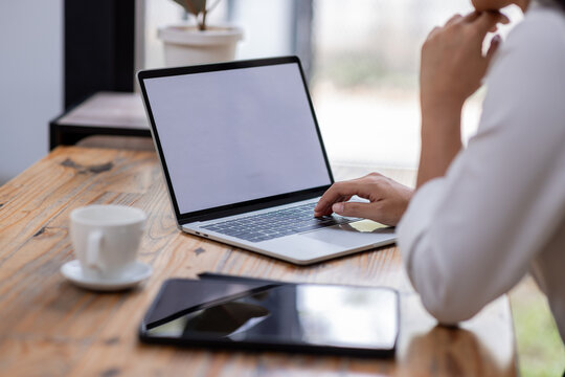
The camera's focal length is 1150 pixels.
the black tablet long side: 243 mm
further back: the laptop keyboard or the black tablet: the laptop keyboard
width across the white coffee cup: 75 mm
